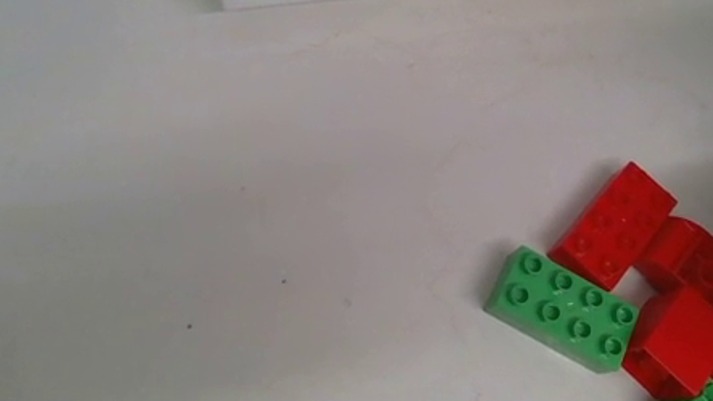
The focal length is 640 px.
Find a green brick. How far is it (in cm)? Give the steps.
Location: (544, 301)
Endpoints: (501, 276), (626, 345)
Size in pixels = √((626 - 501)² + (345 - 276)²) = 143 px
True size ≈ 6.3 cm
Distance = focal length · true size / size in pixels = 640 · 6.3 / 143 = 28.2 cm
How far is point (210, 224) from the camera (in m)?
0.29
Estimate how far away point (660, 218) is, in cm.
31.0
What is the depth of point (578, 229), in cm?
30.1
